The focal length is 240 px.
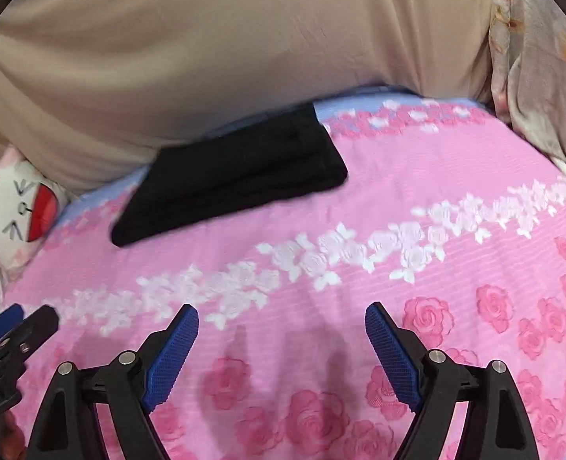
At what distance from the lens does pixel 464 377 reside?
56 millimetres

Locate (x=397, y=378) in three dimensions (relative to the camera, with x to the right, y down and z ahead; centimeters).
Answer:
(4.3, 5.5, 7.2)

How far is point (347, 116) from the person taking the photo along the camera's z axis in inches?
17.25

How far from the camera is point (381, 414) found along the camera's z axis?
103 millimetres

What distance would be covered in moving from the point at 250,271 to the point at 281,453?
0.464 feet

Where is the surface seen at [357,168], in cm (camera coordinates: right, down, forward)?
(9.4, -7.9, 29.4)

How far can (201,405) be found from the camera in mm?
119

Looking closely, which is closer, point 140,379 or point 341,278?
point 140,379

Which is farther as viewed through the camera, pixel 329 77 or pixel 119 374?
pixel 329 77

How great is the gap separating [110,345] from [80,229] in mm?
395

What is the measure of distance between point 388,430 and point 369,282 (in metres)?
0.104

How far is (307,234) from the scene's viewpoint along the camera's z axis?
8.68 inches

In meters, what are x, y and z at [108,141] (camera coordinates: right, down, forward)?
(-0.417, -0.220, 0.451)

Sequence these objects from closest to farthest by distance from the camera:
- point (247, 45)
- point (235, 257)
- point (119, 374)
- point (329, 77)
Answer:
point (119, 374)
point (235, 257)
point (247, 45)
point (329, 77)

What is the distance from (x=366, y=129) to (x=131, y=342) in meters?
0.446

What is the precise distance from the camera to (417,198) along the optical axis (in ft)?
0.734

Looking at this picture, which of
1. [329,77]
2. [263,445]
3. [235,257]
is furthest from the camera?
[329,77]

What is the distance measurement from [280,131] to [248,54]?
218 mm

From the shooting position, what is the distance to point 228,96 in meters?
0.422

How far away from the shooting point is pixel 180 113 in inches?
17.06

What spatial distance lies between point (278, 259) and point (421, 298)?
0.118 metres

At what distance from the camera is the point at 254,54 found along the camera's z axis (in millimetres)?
357

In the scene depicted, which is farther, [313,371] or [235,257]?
[235,257]
